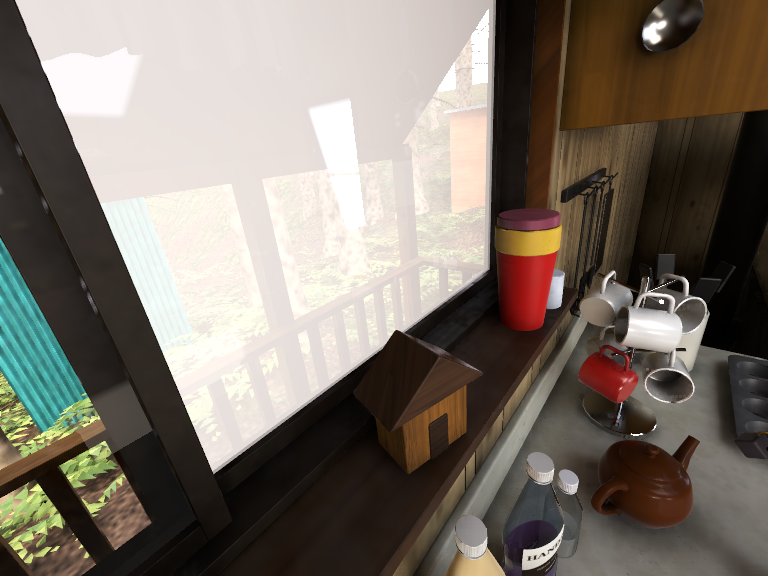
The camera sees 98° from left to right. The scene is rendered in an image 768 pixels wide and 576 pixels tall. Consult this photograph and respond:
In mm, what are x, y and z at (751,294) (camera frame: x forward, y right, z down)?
(1448, 1585, 28)

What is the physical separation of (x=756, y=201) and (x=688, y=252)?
43.17 inches

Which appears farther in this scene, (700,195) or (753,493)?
(700,195)

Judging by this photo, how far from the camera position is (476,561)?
326 millimetres

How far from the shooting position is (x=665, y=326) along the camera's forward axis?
576mm

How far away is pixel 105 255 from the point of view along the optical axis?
0.594ft

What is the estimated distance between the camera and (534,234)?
1.479ft

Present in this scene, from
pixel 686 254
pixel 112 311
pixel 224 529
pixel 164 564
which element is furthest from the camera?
pixel 686 254

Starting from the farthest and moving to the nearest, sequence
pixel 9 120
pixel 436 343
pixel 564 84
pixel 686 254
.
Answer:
pixel 686 254
pixel 564 84
pixel 436 343
pixel 9 120

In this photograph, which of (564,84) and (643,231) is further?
(643,231)

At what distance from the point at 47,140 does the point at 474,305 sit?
1.787ft

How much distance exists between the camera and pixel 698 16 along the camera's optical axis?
1.403 ft

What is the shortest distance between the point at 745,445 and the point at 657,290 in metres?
0.330

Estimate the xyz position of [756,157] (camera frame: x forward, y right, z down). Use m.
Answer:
(1.189, 1.319, -0.462)

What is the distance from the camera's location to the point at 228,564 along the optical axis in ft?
0.854

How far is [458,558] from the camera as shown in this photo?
0.328 m

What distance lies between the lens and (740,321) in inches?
56.50

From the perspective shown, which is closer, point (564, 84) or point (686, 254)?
point (564, 84)

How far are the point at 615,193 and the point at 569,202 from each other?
0.671 m

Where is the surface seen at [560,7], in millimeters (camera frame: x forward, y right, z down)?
(490, 258, -410)

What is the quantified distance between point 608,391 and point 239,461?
676mm

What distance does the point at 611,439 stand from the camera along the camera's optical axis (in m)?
0.710

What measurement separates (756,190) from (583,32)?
1256 millimetres
